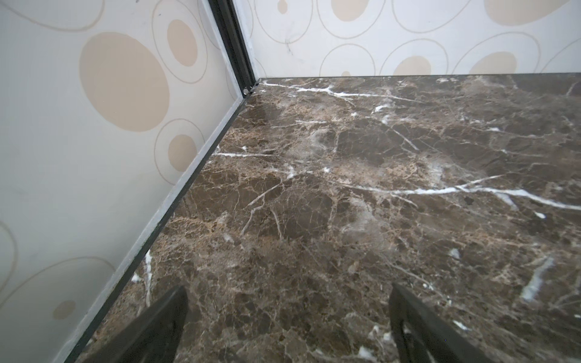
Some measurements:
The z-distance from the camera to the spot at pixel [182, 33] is 31.4 centimetres.
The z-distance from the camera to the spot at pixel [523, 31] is 28.3 centimetres.
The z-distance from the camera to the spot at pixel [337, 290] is 16.9 centimetres.
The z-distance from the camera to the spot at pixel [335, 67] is 38.8 centimetres.
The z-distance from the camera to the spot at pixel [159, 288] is 19.7 centimetres.
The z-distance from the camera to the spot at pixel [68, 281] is 22.1 centimetres.
